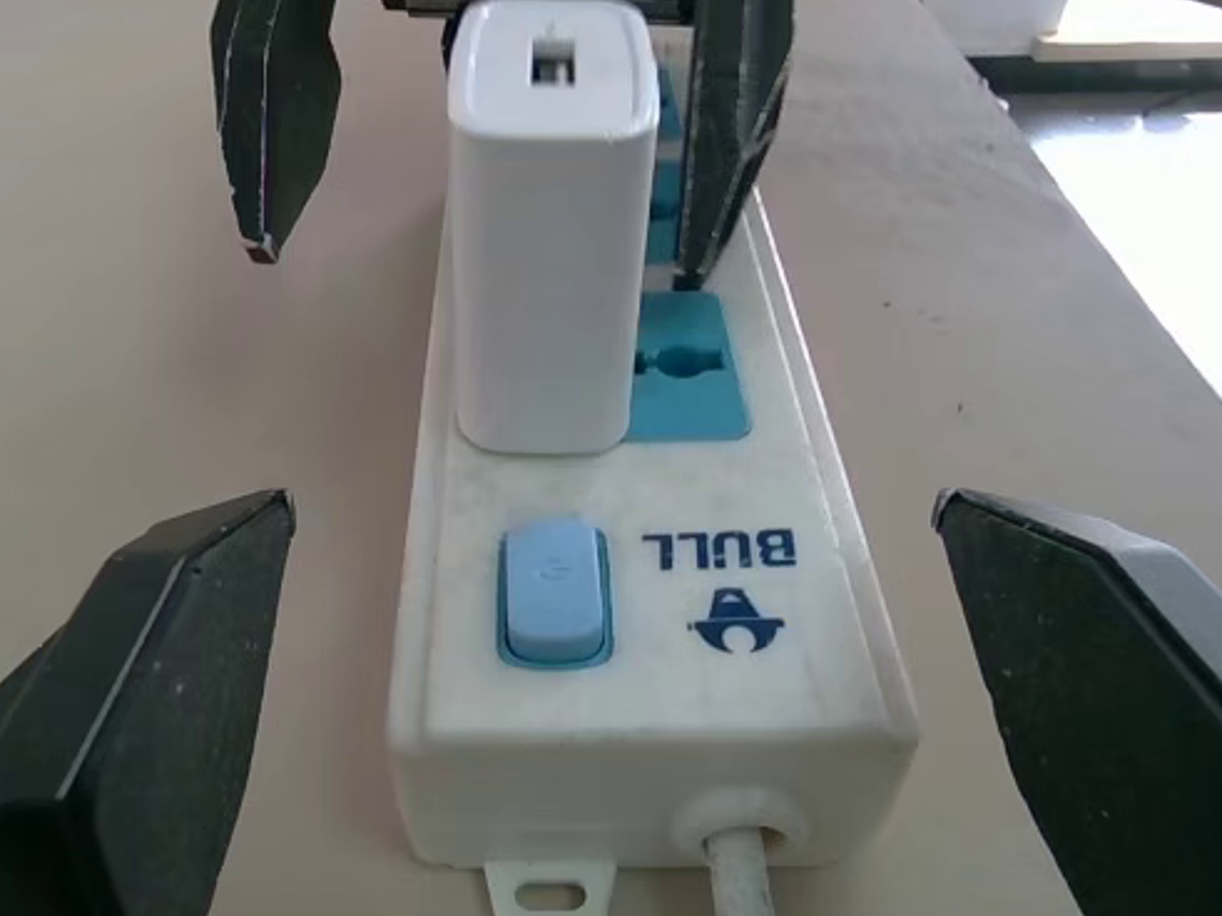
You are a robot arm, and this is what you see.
Query: Length of the blue switch @ (551, 593)?
Result: 0.7 inches
Query: How wide must the gripper open to fit around the blue switch @ (551, 593)?
Result: 0.5 inches
Query: From where this photo was taken, how far away is the blue switch @ (551, 593)?
Result: 4.3 inches
